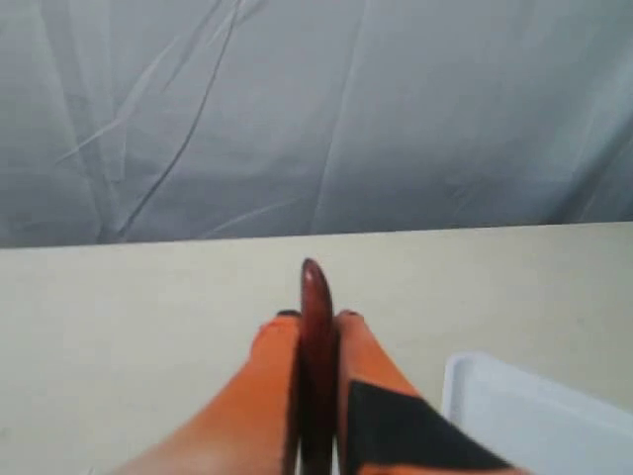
the depth at the spot at pixel [15, 108], in centimeters?
Answer: In this image, the depth of the spot at pixel [15, 108] is roughly 45.5 cm.
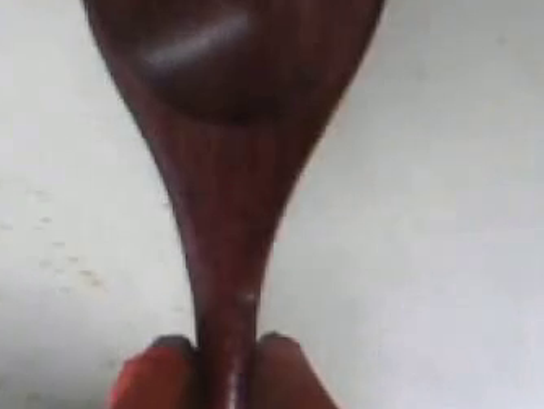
the depth at the spot at pixel [145, 367], in centimeters?
Answer: In this image, the depth of the spot at pixel [145, 367] is roughly 10.4 cm.
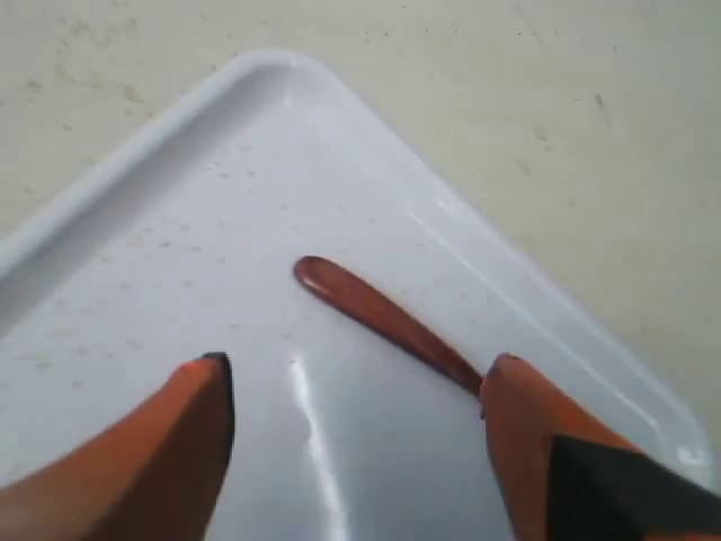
the depth at the spot at pixel [599, 362], in centimeters?
Answer: In this image, the depth of the spot at pixel [599, 362] is roughly 22.3 cm.
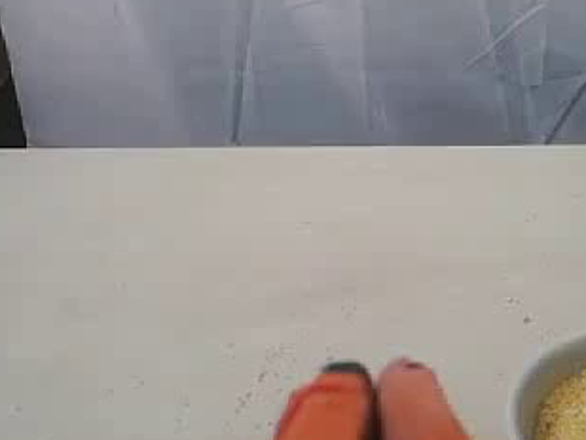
the depth at the spot at pixel [433, 368], in centimeters?
Answer: In this image, the depth of the spot at pixel [433, 368] is roughly 45.9 cm.
